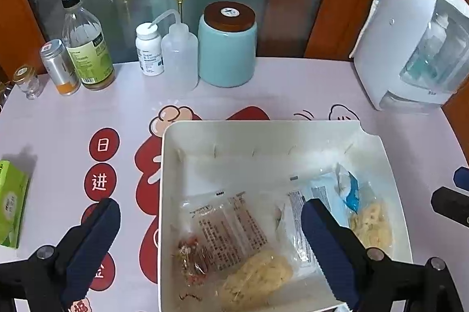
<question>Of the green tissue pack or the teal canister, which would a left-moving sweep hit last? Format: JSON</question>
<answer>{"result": "the green tissue pack"}</answer>
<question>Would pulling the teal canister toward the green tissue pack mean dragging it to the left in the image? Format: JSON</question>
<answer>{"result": "yes"}</answer>
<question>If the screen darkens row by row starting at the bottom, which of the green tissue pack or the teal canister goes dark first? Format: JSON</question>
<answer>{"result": "the green tissue pack"}</answer>
